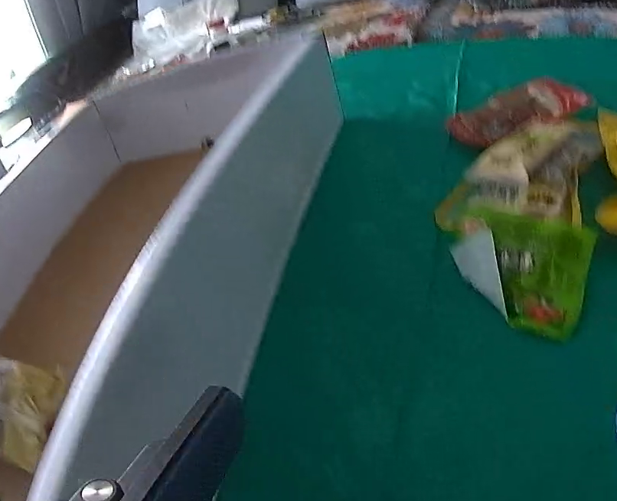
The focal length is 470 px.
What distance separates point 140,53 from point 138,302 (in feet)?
4.96

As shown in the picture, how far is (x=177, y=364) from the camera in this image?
0.21 metres

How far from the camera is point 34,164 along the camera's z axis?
445mm

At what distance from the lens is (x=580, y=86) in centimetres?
40.3

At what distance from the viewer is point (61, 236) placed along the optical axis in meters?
0.48

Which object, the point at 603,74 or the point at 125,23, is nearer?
the point at 603,74

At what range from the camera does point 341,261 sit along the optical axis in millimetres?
316

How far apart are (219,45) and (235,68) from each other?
0.71 meters

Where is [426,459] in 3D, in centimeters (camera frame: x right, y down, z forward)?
(5.1, 9.7, 19.9)

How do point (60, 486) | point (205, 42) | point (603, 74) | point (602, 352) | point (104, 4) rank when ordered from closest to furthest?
point (60, 486)
point (602, 352)
point (603, 74)
point (205, 42)
point (104, 4)

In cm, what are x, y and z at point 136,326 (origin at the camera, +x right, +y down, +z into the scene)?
(-7.3, 3.1, 18.8)

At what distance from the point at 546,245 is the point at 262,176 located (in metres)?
0.18

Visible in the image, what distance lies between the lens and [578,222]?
243mm

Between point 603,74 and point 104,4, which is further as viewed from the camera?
point 104,4

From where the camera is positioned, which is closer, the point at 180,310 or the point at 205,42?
the point at 180,310

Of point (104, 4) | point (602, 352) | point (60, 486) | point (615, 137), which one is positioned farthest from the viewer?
point (104, 4)

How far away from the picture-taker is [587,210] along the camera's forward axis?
27.5 cm

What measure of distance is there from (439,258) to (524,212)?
0.201 ft

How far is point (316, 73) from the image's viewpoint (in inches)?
15.89

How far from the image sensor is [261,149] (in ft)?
1.01

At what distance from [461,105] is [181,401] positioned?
37.4 cm

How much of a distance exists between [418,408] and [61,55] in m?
1.75

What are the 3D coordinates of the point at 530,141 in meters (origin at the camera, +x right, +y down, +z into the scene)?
(0.147, -0.075, 0.285)
